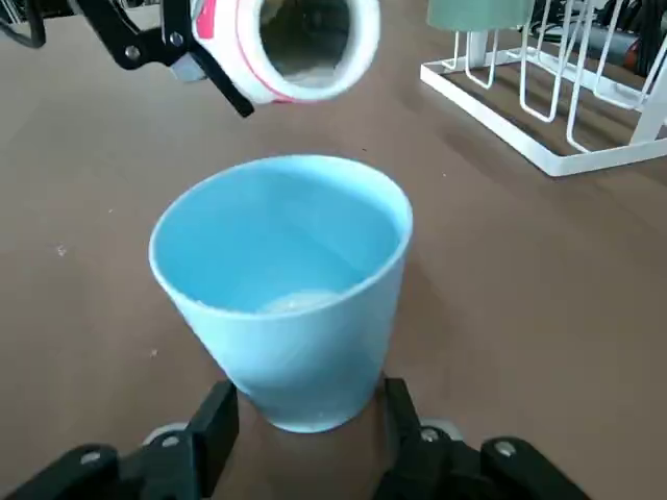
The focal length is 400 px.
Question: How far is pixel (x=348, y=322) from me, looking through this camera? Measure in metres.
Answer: 0.100

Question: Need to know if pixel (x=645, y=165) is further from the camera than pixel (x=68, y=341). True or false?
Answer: true

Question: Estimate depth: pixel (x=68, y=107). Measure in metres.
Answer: 0.450

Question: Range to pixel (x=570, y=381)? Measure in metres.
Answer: 0.162

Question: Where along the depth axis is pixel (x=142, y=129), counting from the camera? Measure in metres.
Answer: 0.390

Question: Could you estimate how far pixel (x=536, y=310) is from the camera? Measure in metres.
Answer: 0.190

